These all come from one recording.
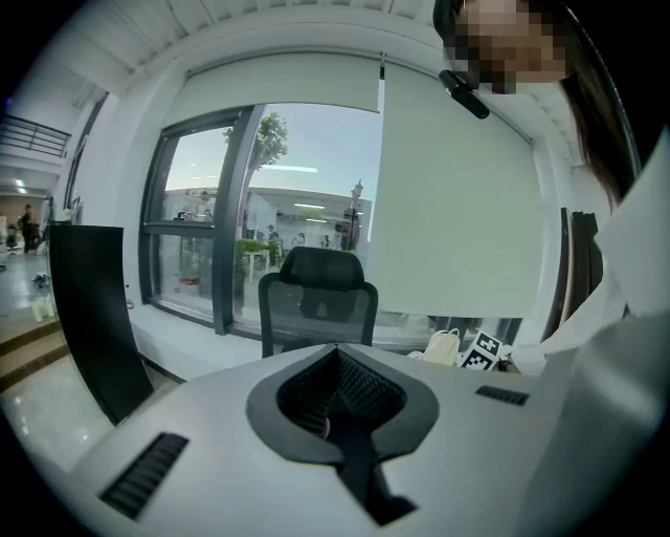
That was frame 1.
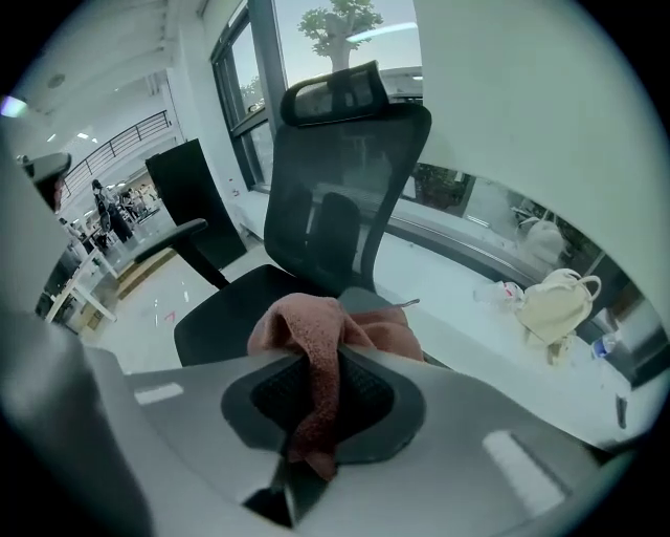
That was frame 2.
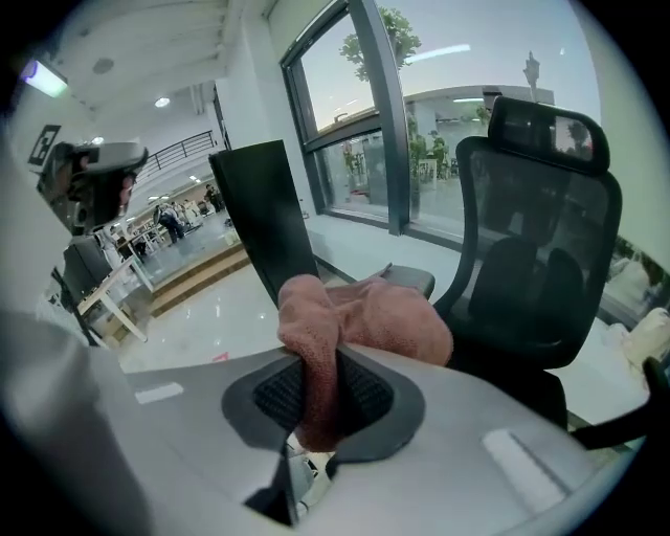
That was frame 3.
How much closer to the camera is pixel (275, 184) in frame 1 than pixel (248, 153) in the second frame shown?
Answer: 57.8 cm
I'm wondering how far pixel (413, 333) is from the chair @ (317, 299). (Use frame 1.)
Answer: 94.0 cm
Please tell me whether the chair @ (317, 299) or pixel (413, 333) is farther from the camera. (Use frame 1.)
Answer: pixel (413, 333)
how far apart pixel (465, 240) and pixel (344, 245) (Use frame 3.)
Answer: 73.7 cm
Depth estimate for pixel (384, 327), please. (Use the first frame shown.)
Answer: 113.9 cm
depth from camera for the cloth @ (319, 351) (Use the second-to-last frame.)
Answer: 9.0 cm
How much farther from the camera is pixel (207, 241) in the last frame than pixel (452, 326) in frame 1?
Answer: 145.7 cm
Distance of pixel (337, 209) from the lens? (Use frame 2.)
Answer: 42.7 cm
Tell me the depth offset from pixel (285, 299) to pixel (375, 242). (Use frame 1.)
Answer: 16.5 cm
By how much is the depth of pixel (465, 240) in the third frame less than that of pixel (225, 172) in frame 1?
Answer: 43.0 cm
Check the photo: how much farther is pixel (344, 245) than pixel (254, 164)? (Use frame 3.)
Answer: 34.5 cm
